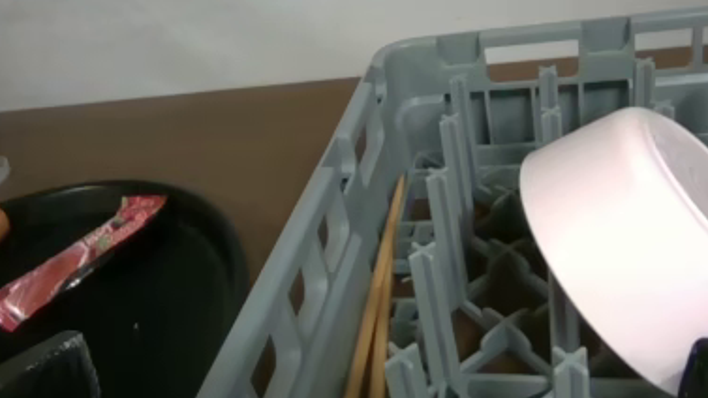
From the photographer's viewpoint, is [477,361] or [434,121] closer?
[477,361]

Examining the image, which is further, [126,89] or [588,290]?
[126,89]

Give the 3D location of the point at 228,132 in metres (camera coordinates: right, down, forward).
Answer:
(-0.122, -0.066, 0.600)

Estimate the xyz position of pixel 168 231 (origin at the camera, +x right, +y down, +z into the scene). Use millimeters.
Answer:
(-138, 24, 466)

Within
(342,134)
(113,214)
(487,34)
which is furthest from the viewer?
(113,214)

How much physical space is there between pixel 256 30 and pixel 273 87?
6.4 cm

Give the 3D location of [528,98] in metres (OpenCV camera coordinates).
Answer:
(0.123, -0.071, 0.420)

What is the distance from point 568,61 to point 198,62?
425 millimetres

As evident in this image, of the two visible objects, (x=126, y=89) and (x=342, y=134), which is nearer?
(x=342, y=134)

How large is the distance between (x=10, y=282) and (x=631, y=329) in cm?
42.6

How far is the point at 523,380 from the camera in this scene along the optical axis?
0.275 meters

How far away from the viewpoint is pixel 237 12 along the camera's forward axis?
0.644 meters

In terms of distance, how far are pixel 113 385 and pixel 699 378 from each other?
327 millimetres

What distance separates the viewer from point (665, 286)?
20.2 cm

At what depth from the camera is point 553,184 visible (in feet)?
0.769

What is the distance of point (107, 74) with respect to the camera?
72.3cm

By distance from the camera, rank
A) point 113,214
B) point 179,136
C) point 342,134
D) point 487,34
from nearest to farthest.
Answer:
1. point 342,134
2. point 487,34
3. point 113,214
4. point 179,136

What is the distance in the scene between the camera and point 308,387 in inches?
9.93

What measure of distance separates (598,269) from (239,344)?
126 mm

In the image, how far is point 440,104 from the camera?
432mm

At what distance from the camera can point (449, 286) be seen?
317 millimetres

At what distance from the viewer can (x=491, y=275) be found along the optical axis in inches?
12.95

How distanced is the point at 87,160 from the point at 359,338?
0.421 m
